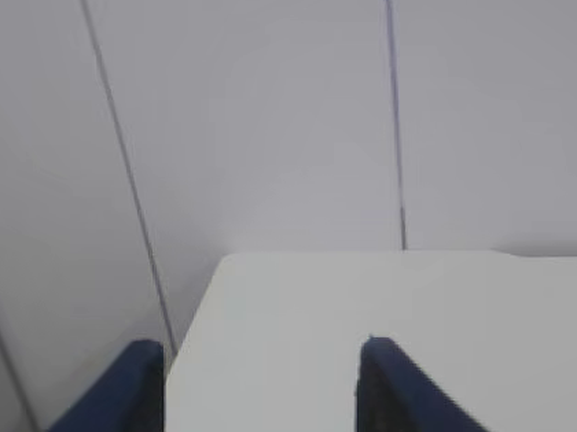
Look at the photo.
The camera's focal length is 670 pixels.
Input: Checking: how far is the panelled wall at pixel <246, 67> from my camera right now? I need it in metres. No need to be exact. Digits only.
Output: 0.75
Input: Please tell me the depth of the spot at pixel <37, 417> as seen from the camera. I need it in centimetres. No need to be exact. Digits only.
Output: 107
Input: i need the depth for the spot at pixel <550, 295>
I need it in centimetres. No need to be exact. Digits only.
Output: 76
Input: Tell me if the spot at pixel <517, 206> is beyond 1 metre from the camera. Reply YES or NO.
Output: NO.
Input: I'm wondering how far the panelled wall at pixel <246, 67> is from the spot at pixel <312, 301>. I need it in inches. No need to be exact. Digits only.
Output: 11
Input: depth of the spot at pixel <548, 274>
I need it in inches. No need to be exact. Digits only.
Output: 31
